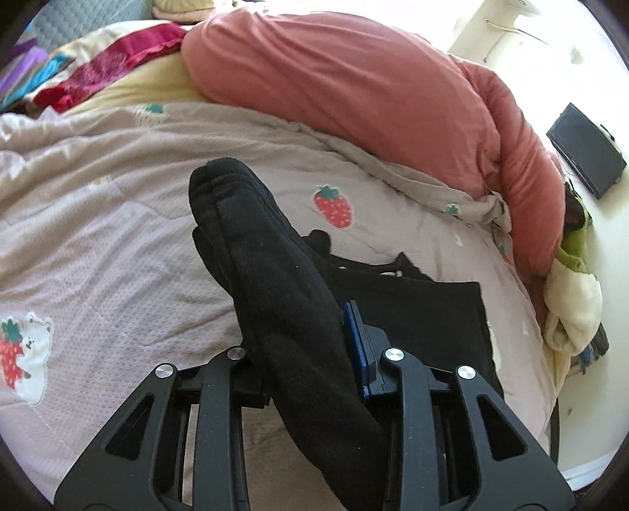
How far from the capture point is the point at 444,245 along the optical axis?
384mm

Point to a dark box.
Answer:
[585, 157]

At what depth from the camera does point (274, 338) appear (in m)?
0.08

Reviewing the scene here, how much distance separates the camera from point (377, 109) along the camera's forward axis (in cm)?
32.8

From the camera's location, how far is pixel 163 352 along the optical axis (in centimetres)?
14.9

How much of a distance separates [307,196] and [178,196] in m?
0.16

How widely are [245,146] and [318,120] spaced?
144 mm

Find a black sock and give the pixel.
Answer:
(271, 283)

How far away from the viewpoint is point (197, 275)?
0.20 metres

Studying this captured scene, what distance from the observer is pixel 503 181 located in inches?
17.63

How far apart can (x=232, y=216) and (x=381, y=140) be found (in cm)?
35.4

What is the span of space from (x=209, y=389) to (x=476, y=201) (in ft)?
1.90

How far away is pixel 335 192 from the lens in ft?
1.12

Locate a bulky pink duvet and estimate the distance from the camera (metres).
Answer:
[354, 86], 0.307 metres

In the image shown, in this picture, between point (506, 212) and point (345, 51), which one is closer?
point (345, 51)

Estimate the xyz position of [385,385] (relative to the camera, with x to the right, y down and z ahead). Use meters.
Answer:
(0.024, 0.045, 0.070)

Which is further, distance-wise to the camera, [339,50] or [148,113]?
[339,50]

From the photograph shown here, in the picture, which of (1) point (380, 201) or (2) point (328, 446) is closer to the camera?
(2) point (328, 446)

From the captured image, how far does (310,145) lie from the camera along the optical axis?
37.3 centimetres

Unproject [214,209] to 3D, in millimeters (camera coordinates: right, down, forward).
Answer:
(-43, -18, 97)
